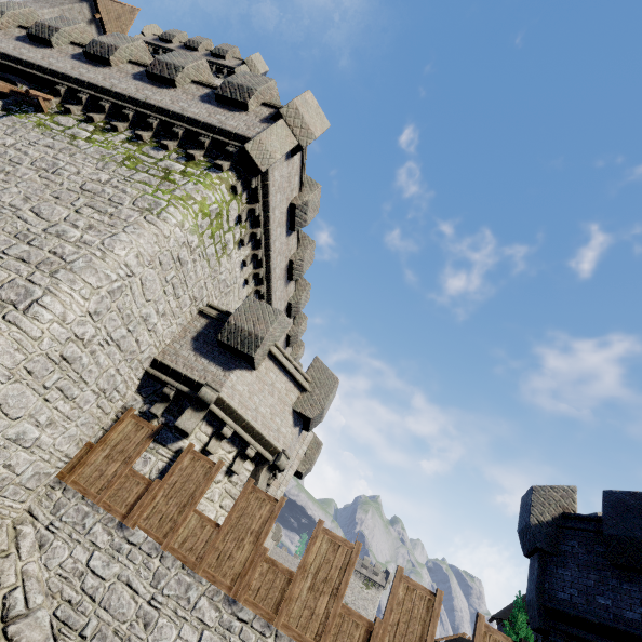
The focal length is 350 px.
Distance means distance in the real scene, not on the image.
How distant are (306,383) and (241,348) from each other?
9.68 ft

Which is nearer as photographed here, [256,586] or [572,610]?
[256,586]

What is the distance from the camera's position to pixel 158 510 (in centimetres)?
836

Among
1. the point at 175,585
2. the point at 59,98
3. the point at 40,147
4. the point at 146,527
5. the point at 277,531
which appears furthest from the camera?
the point at 277,531

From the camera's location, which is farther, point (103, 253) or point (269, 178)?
point (269, 178)

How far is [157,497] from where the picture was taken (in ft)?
28.0

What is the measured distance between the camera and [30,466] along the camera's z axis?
7.74 m

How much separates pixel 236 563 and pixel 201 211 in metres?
8.86

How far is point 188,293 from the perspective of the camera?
34.5ft

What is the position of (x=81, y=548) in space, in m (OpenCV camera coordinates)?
(-5.42, 5.13, 7.79)

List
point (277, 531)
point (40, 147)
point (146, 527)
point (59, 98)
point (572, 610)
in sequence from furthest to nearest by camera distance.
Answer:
1. point (277, 531)
2. point (59, 98)
3. point (40, 147)
4. point (572, 610)
5. point (146, 527)

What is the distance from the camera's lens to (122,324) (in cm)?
852

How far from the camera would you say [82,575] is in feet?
24.6

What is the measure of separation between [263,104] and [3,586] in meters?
14.6

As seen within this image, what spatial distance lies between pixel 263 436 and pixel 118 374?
4.48 m

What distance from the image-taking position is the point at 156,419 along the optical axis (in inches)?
381

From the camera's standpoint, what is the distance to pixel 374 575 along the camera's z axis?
72.2 m

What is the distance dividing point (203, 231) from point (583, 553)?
1389 centimetres

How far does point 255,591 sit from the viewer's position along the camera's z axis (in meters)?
7.63

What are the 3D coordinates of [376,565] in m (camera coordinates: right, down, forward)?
(11.49, 51.04, 72.77)

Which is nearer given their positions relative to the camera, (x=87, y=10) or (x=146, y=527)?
(x=146, y=527)

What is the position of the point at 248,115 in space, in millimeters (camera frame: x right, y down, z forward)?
(-2447, -6861, 11422)

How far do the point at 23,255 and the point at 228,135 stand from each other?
6.42m
